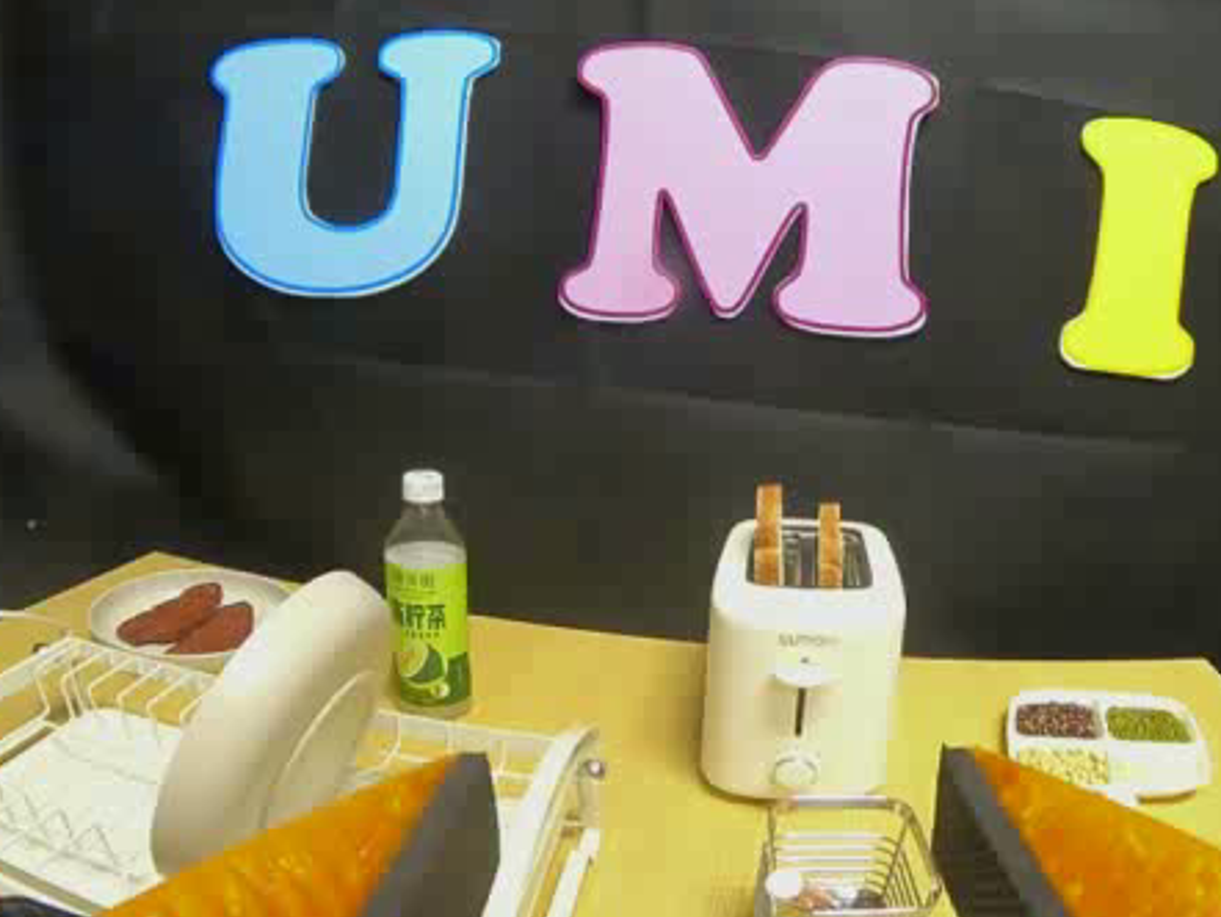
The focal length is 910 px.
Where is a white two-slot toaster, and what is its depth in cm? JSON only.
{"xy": [802, 658], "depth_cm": 51.3}
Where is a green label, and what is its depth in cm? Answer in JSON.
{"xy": [429, 597], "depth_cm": 60.0}
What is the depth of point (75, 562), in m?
0.907
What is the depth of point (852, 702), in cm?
51.8
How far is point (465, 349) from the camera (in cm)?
85.9
